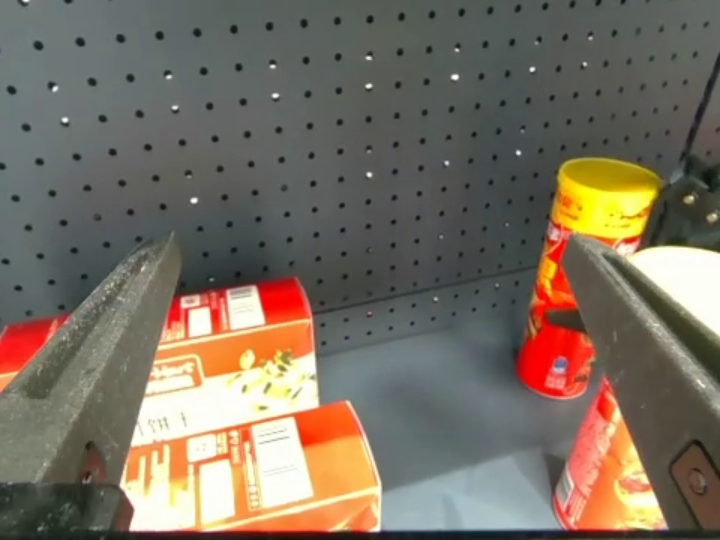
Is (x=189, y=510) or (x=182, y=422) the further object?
(x=182, y=422)

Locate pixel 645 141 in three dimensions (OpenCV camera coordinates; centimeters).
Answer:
(35.1, -15.8, 62.0)

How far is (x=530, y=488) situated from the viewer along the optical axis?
38.4 centimetres

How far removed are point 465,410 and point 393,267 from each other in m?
0.166

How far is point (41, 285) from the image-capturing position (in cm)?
41.4

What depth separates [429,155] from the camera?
517mm

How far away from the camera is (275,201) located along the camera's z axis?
18.36 inches

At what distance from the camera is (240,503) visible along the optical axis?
0.718ft

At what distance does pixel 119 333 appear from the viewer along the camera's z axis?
0.293 ft

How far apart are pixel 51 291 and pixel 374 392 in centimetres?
30.7

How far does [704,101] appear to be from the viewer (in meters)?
0.619

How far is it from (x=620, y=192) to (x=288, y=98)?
0.279 metres

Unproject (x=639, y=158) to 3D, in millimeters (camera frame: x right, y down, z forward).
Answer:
(349, -140, 630)

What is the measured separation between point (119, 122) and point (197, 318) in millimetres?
183

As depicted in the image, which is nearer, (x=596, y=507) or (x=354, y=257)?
(x=596, y=507)

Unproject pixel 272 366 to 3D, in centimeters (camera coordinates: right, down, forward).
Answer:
(-6.2, 6.8, 33.9)

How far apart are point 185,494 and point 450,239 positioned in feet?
1.333

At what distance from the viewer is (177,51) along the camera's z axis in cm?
38.1

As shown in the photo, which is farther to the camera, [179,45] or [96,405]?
[179,45]

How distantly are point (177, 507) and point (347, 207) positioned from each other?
13.18 inches

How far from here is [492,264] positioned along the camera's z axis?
58.8cm

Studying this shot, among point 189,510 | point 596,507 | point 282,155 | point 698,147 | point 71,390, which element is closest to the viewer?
point 71,390

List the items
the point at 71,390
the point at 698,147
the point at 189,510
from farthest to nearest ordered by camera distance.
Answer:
the point at 698,147, the point at 189,510, the point at 71,390
